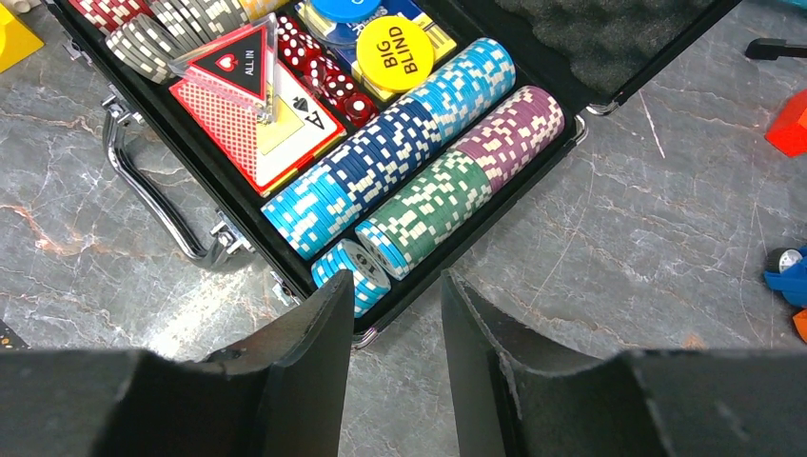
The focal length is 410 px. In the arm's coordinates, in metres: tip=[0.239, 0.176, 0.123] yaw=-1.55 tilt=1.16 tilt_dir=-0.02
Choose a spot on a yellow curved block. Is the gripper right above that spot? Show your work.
Yellow curved block: pixel (21, 42)
Spot straight below the gripper: (385, 300)
Gap right in the picture ≈ -0.239 m
Gap up in the picture ≈ 0.166 m
Picture right, in the arm's axes = (cos(yaw), sin(yaw)) = (cos(-1.55), sin(-1.55)) = (0.021, -1.000)
Picture up, in the arm's axes = (-sin(yaw), cos(yaw)) = (1.000, 0.021)
Move = gap right * picture right + gap up * picture up = -0.239 * (0.021, -1.000) + 0.166 * (1.000, 0.021) = (0.161, 0.242) m
New position = tip + move = (0.239, 0.176) + (0.161, 0.242) = (0.400, 0.418) m
Distance to move = sqrt(0.161^2 + 0.242^2) = 0.291 m
Lined up (within 0.02 m)? 0.291 >= 0.02, so no
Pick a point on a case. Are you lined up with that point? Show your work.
Case: pixel (589, 47)
Spot straight below the gripper: (385, 300)
Gap right in the picture ≈ 0.119 m
Gap up in the picture ≈ 0.148 m
Picture right, in the arm's axes = (cos(yaw), sin(yaw)) = (cos(-1.55), sin(-1.55)) = (0.021, -1.000)
Picture up, in the arm's axes = (-sin(yaw), cos(yaw)) = (1.000, 0.021)
Move = gap right * picture right + gap up * picture up = 0.119 * (0.021, -1.000) + 0.148 * (1.000, 0.021) = (0.150, -0.116) m
New position = tip + move = (0.239, 0.176) + (0.150, -0.116) = (0.389, 0.060) m
Distance to move = sqrt(0.150^2 + (-0.116)^2) = 0.190 m
Lined up (within 0.02 m)? 0.190 >= 0.02, so no
